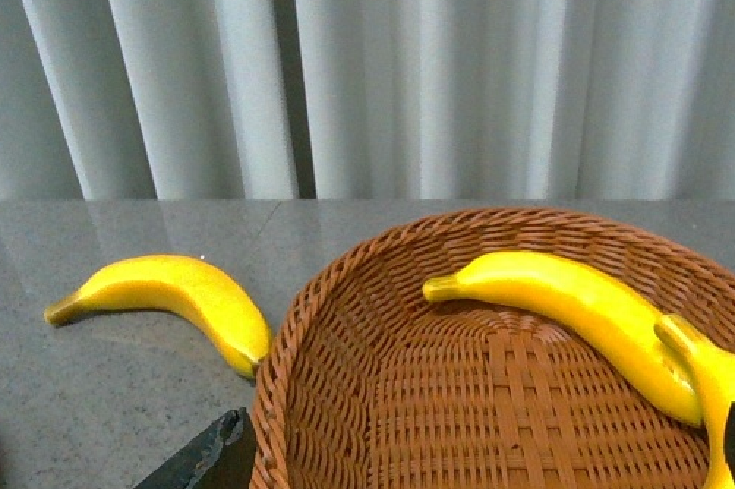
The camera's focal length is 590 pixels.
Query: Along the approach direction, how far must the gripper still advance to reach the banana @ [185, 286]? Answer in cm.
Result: The axial distance from the jaws to the banana @ [185, 286] is 26.7 centimeters.
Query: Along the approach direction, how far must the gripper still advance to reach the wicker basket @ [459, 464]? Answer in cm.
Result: The axial distance from the jaws to the wicker basket @ [459, 464] is 12.7 centimeters.
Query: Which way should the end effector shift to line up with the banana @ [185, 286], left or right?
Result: The banana @ [185, 286] lies to the gripper's left.
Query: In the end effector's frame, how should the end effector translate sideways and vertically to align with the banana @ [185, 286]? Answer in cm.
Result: Aligning the claw with the banana @ [185, 286] in gripper coordinates takes 17.2 centimeters left and 12.6 centimeters down.
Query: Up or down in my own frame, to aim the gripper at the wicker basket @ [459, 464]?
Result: In gripper coordinates, the vertical direction toward the wicker basket @ [459, 464] is down.
